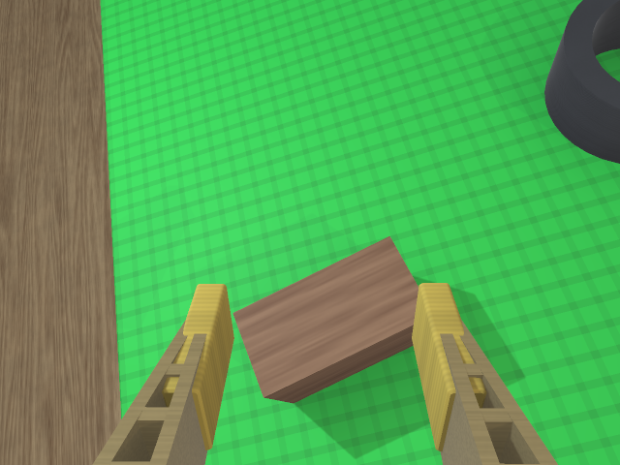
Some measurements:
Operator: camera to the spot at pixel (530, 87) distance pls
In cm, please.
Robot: Seen from the camera, the spot at pixel (530, 87) lies at a depth of 32.9 cm.
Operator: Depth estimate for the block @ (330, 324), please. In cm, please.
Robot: The camera depth at the block @ (330, 324) is 23.7 cm.
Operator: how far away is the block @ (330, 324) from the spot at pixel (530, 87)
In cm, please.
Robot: A straight line from the spot at pixel (530, 87) to the block @ (330, 324) would be 22.3 cm long.
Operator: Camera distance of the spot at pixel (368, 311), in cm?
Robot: The distance from the camera to the spot at pixel (368, 311) is 23.5 cm.
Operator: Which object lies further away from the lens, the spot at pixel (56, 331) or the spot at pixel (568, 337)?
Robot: Comparing the spot at pixel (568, 337) and the spot at pixel (56, 331), the more distant object is the spot at pixel (56, 331).
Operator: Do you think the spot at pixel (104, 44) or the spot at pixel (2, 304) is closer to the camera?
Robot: Out of the spot at pixel (104, 44) and the spot at pixel (2, 304), closest to the camera is the spot at pixel (104, 44).
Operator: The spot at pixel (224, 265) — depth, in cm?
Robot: The range from the camera to the spot at pixel (224, 265) is 32.8 cm.
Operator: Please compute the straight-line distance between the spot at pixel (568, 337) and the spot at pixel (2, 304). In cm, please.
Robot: The segment joining the spot at pixel (568, 337) and the spot at pixel (2, 304) has a length of 151.7 cm.
